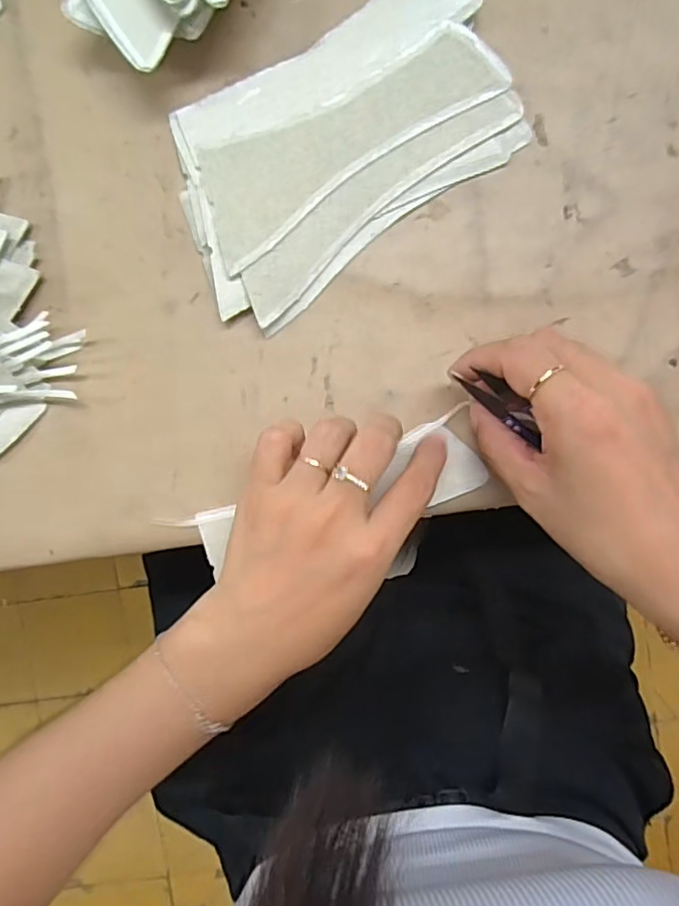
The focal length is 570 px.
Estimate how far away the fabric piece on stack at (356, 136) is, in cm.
28.2
